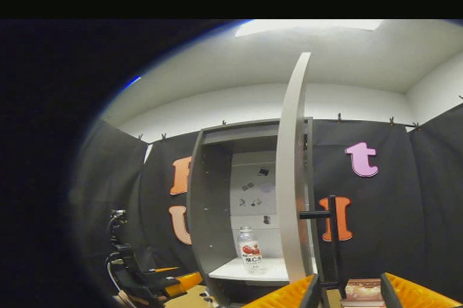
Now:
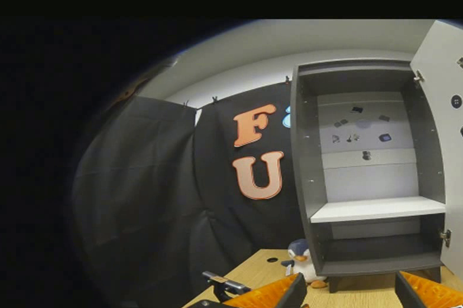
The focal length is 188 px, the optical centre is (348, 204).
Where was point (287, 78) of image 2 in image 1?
[222, 129]
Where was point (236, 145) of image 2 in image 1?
[172, 193]
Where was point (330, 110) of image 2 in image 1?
[241, 171]
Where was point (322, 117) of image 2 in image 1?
[233, 179]
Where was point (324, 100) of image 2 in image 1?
[238, 159]
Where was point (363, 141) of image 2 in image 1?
[265, 206]
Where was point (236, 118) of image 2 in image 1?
[174, 164]
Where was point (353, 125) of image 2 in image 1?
[258, 189]
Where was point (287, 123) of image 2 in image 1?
hidden
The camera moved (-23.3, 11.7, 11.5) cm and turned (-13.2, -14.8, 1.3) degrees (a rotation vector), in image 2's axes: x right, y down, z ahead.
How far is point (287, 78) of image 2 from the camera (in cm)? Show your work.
Match in image 1: (222, 129)
Lens distortion: too large to triangulate
Estimated depth ~ 93.3 cm
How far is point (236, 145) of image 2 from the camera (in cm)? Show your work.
Match in image 1: (172, 193)
Lens distortion: too large to triangulate
Estimated depth ~ 91.8 cm
